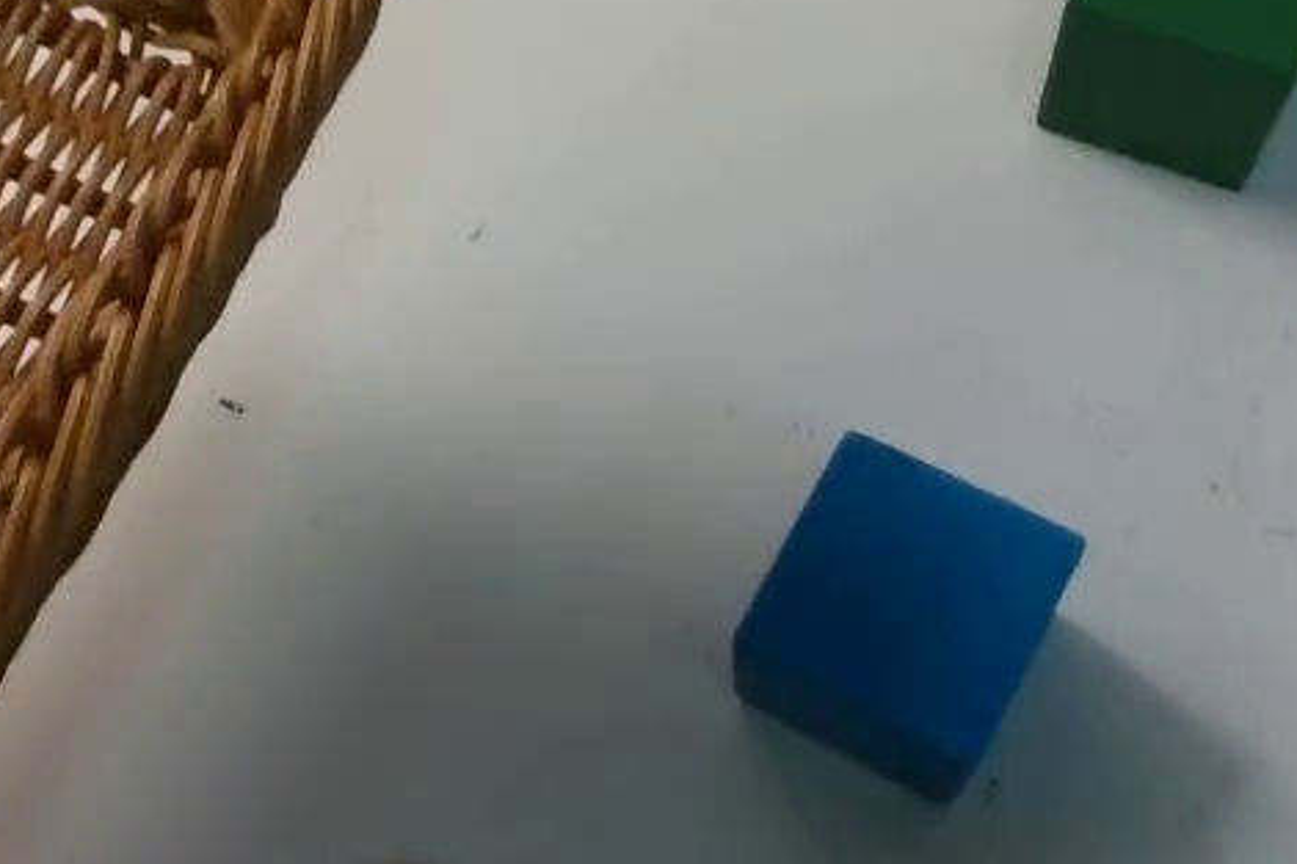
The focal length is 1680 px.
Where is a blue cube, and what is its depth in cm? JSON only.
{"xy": [892, 627], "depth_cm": 31.7}
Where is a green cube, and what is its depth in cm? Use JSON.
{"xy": [1193, 17], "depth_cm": 35.2}
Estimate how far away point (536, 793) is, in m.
0.369
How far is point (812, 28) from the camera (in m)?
0.420
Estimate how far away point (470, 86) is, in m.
0.428
